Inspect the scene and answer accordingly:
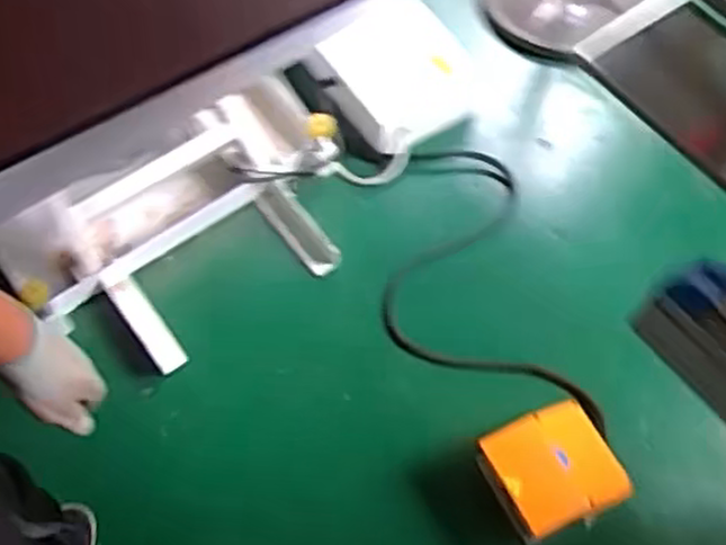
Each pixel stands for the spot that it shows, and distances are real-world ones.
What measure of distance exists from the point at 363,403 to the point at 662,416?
1.801ft

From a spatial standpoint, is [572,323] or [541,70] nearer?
[572,323]

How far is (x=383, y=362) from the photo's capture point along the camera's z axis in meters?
1.662

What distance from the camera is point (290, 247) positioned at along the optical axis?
1.751 m

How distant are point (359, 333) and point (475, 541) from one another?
0.451 metres

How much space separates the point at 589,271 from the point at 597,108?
0.450 m

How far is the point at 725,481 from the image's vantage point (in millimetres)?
1491

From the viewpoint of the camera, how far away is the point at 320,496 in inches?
63.22

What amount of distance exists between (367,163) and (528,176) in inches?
14.78

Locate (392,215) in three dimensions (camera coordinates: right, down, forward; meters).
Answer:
(0.063, -0.124, 1.825)

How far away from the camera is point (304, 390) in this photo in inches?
64.34

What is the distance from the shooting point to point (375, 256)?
1770mm

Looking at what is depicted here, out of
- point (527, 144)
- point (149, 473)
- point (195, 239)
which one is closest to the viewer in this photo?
point (149, 473)

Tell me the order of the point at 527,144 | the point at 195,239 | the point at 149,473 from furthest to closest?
1. the point at 527,144
2. the point at 195,239
3. the point at 149,473

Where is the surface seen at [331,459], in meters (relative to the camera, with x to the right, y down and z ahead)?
(-0.061, 0.362, 1.614)

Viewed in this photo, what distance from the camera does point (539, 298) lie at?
1.696 m

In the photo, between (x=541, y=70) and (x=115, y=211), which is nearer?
(x=115, y=211)

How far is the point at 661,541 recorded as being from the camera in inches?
58.76

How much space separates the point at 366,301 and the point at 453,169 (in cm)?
36.9

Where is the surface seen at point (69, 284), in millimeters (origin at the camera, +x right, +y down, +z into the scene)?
(-591, 24, 1655)

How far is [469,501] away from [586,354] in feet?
1.169

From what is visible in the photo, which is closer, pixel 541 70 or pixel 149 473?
pixel 149 473

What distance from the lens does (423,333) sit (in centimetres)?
168.8
